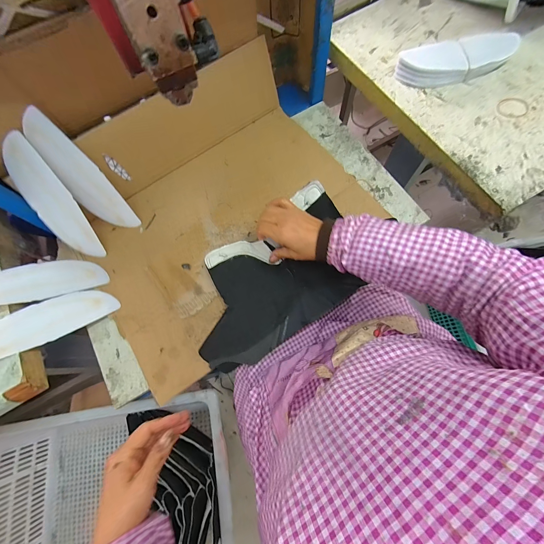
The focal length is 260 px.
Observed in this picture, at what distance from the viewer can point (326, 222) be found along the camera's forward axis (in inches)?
15.48

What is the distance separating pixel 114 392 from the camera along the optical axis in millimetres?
432

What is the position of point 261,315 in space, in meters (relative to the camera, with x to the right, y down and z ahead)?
(-0.017, 0.075, 0.441)

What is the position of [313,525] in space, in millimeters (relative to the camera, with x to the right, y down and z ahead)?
(31, 189, 192)

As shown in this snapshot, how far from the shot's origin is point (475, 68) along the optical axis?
0.487 meters

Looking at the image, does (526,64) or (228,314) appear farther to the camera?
(526,64)

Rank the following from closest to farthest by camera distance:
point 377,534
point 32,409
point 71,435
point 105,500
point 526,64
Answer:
point 377,534, point 105,500, point 526,64, point 71,435, point 32,409

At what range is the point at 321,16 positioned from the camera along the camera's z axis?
446mm

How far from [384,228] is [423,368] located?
18.1cm

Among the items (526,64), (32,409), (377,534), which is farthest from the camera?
(32,409)

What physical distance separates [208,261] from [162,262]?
3.64 inches

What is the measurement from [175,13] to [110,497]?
434mm

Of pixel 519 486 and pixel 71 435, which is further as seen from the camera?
pixel 71 435

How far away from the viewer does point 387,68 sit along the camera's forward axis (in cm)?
52.7

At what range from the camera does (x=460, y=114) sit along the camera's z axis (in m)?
0.483

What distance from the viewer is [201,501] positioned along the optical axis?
51.2 centimetres

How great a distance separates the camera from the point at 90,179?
463 mm

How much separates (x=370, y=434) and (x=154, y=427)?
26.7 cm

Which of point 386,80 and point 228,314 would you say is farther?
point 386,80

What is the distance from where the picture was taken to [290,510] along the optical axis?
8.40 inches

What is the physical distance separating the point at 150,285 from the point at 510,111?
2.434ft

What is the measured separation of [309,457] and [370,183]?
0.485 m

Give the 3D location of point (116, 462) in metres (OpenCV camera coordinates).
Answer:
(-0.174, 0.214, 0.288)
